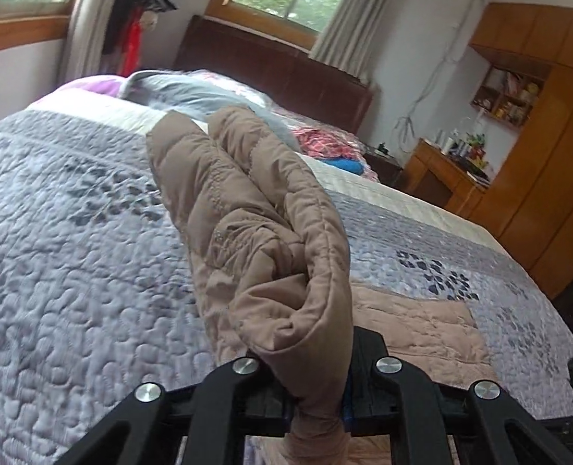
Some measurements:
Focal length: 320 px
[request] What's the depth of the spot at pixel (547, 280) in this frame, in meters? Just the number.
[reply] 1.382
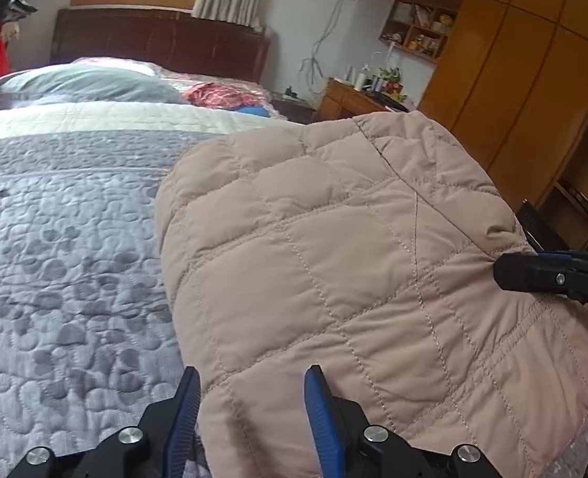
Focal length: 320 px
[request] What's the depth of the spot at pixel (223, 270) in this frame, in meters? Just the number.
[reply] 0.157
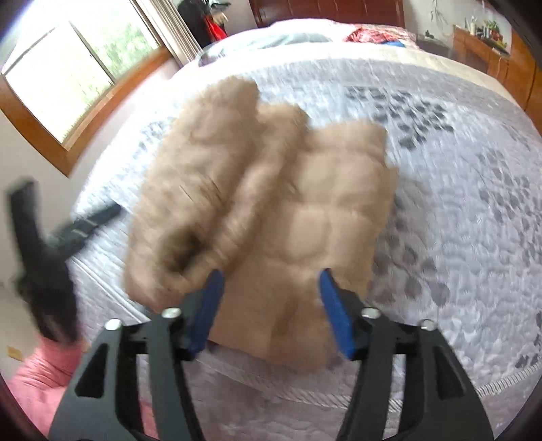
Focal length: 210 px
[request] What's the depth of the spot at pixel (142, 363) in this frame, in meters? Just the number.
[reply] 0.213
